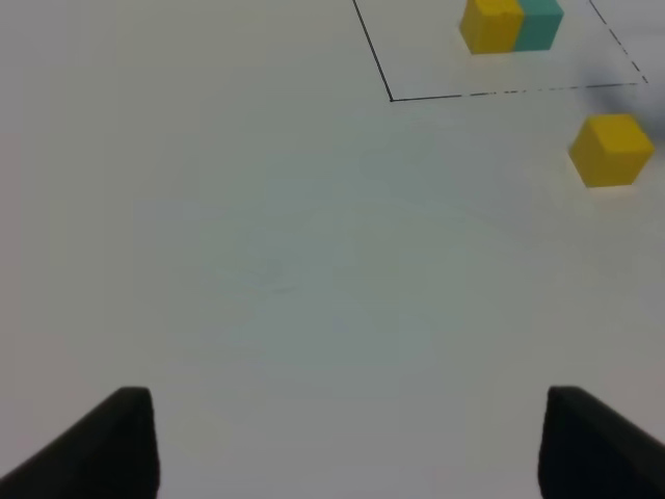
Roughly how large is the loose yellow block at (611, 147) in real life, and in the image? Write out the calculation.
True size: about 5.2 cm
Endpoints: (611, 114), (611, 185)
Apparent size = 185 - 114 = 71 px
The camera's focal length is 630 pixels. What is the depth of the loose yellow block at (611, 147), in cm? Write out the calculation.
Depth = focal length * true size / apparent size = 630 * 5.2 / 71 = 46.1 cm
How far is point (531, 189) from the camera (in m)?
0.47
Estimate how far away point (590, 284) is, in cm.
41.7
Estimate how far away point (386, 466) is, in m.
0.34
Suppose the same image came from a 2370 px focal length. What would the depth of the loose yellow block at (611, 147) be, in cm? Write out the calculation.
Depth = focal length * true size / apparent size = 2370 * 5.2 / 71 = 173.6 cm
